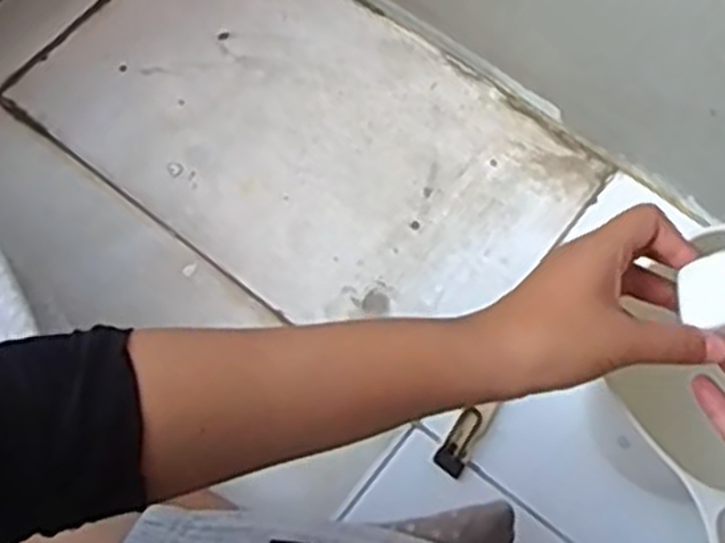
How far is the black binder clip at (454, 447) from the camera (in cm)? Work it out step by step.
Opposite edges: (481, 412), (443, 470)
Real size ≈ 4.5 cm
Size in the image = sqrt((481 - 443)^2 + (470 - 412)^2) = 69 px
Focal length ≈ 940 px
Distance = focal length * real size / size in the image = 940 * 4.5 / 69 = 61.3 cm
